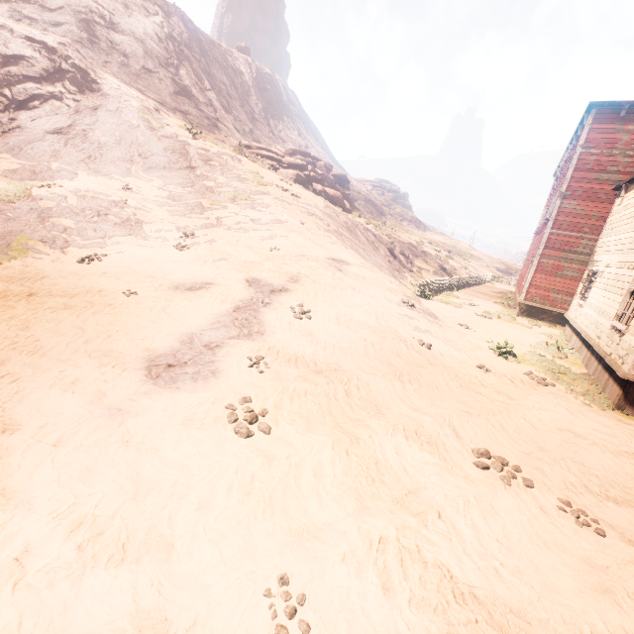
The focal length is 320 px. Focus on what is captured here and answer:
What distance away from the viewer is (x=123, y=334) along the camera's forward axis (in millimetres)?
6492

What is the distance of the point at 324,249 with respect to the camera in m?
13.4

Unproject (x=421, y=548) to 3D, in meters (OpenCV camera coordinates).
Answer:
(1.12, 2.47, 3.38)

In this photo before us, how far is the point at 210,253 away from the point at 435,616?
35.8 ft

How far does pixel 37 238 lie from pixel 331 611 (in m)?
13.0

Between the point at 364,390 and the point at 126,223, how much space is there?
37.5 ft

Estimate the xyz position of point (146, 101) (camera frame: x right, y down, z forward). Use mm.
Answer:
(-11135, -14040, 20656)

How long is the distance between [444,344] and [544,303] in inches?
467

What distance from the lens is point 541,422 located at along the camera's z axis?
6828 mm

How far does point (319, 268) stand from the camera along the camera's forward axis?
38.2ft

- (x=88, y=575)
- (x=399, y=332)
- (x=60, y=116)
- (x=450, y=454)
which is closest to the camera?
(x=88, y=575)

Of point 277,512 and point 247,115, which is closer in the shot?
point 277,512

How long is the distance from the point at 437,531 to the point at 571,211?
19493 mm

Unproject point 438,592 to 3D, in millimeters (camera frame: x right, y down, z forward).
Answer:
(1142, 2597, 2984)

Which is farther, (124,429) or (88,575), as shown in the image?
(124,429)

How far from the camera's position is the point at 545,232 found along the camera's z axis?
17.4 m

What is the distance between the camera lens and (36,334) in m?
6.04

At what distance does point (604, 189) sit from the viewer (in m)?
15.9

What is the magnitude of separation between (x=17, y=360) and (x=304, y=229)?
11.4 m

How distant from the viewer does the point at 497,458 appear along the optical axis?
5066mm

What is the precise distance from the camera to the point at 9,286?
26.2 feet

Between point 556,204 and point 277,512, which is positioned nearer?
point 277,512

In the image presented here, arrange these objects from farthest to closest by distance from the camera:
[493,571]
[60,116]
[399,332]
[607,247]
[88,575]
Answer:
[60,116] > [607,247] > [399,332] > [493,571] > [88,575]
